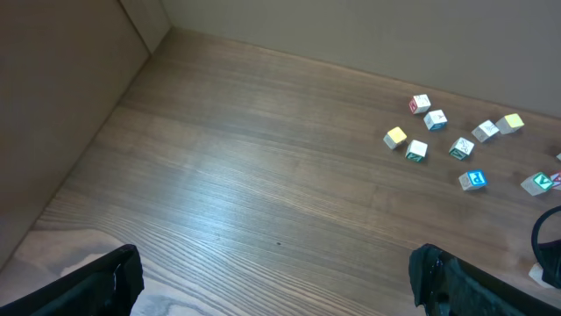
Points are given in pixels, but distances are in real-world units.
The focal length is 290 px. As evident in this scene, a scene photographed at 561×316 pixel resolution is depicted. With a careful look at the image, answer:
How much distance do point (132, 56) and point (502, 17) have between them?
0.78 meters

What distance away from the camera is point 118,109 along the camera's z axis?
26.97 inches

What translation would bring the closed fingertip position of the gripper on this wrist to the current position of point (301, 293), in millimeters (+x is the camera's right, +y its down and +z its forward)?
(35, 203, 402)

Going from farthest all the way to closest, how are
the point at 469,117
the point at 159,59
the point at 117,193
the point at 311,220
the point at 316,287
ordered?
the point at 159,59 > the point at 469,117 > the point at 117,193 > the point at 311,220 > the point at 316,287

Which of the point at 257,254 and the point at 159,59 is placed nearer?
the point at 257,254

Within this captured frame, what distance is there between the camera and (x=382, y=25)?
22.65 inches

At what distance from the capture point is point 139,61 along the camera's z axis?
72.7 cm

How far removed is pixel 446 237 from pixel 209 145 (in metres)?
0.51

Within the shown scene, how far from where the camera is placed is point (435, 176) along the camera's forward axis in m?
0.58

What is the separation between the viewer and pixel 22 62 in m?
0.47

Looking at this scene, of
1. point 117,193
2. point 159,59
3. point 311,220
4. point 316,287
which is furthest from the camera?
point 159,59

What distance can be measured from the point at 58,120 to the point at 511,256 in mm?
897

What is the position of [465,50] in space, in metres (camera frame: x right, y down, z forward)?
(0.365, -0.215, 0.561)

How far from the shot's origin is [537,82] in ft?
1.87

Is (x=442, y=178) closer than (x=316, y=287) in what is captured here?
No

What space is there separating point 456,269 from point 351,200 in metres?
0.50

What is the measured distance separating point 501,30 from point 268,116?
1.543ft

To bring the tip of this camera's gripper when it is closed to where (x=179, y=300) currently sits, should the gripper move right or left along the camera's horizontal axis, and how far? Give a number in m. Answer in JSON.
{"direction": "left", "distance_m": 0.180}

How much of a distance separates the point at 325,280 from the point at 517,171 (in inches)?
17.99

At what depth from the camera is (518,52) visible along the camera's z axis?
0.53 meters

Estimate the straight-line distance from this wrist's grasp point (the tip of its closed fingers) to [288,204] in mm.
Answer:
474

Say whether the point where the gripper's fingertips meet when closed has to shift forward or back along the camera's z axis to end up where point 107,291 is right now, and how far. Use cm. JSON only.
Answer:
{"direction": "back", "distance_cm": 1.7}

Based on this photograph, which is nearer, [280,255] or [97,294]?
[97,294]

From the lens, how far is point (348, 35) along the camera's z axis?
0.62 metres

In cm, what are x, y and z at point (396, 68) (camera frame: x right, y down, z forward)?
(26.9, -20.9, 66.2)

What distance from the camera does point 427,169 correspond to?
1.930 ft

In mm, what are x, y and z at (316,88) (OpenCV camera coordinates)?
(83, -170, 690)
